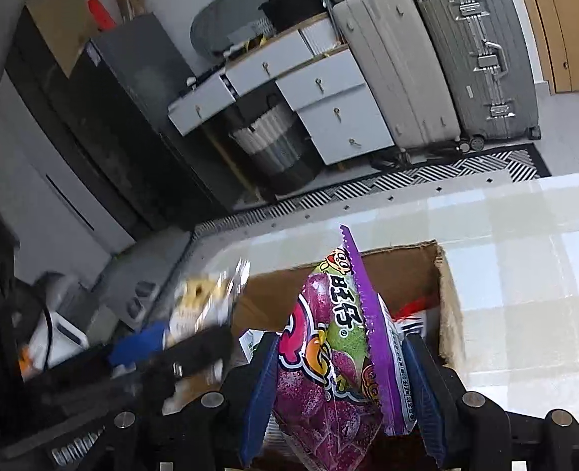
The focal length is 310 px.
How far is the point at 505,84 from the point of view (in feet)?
2.860

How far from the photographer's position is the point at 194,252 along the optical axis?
6.325 ft

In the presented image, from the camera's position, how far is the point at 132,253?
2746 millimetres

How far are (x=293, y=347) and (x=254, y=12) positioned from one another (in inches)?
68.50

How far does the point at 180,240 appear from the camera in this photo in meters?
2.205

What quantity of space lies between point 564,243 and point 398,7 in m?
1.064

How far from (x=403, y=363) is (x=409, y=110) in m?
1.288

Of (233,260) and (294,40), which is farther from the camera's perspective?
(294,40)

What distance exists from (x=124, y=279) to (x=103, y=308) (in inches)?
36.59

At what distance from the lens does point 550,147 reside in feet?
2.982

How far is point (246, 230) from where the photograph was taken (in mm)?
1732

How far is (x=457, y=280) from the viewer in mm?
270

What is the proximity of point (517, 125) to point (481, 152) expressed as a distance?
0.213 meters

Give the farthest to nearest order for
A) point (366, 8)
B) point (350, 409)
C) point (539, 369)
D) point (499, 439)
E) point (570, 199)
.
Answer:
point (366, 8)
point (570, 199)
point (539, 369)
point (350, 409)
point (499, 439)

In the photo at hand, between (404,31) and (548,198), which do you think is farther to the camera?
(404,31)

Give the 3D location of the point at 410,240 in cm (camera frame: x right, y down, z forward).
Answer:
(14.2, 0.5, 34.4)

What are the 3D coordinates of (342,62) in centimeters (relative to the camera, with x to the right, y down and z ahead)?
(18.4, -70.7, 109.9)

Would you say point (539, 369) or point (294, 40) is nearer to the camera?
point (539, 369)

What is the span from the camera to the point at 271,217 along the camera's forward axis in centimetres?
167.9

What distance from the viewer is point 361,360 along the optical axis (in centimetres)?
10.7

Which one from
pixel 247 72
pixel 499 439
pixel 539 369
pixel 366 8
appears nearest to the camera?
pixel 499 439

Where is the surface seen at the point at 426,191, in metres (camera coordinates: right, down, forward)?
(0.543, -0.186, 1.142)

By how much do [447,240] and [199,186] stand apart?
1.763m
